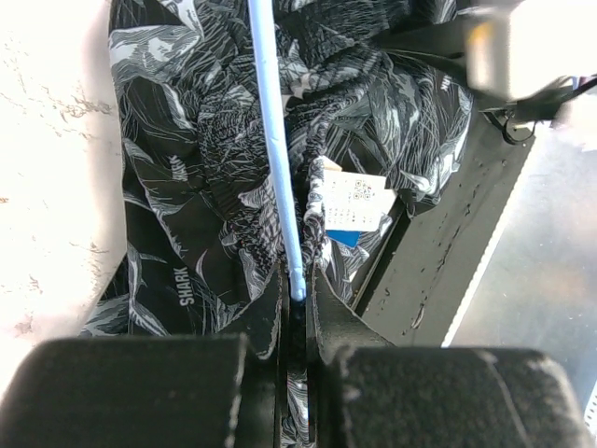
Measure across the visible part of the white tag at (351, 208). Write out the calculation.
Actual size: about 4.6 cm
Opposite edges: (349, 231), (355, 173)
Size in the image = sqrt((355 - 349)^2 + (231 - 173)^2) = 58 px
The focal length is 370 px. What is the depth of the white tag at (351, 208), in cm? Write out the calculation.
Depth = focal length * actual size / size in the image = 370 * 4.6 / 58 = 29.3 cm
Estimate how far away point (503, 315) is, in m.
0.444
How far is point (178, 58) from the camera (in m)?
0.242
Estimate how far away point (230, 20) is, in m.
0.251
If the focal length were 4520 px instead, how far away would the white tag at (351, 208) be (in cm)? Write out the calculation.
Depth = focal length * actual size / size in the image = 4520 * 4.6 / 58 = 358.5 cm
